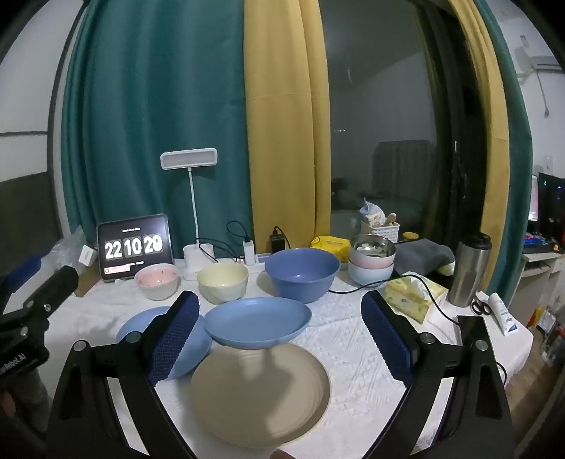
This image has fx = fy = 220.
point (x=209, y=383) distance to camera:
24.9 centimetres
point (x=356, y=303) distance to camera:
43.9 centimetres
point (x=448, y=165) distance to camera:
85.1 centimetres
point (x=191, y=174) distance to camera:
56.3 centimetres
